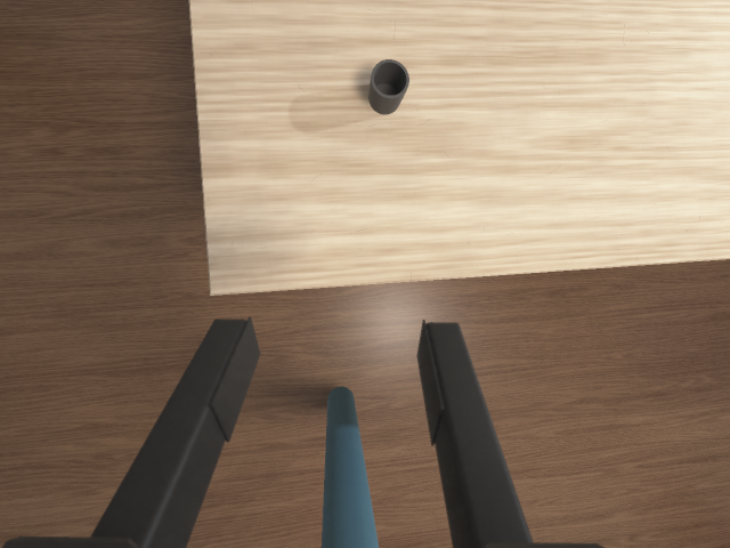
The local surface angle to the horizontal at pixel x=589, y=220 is 0 deg.
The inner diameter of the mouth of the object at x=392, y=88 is 32mm.
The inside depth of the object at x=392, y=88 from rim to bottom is 32mm.
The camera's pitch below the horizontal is 84 deg.
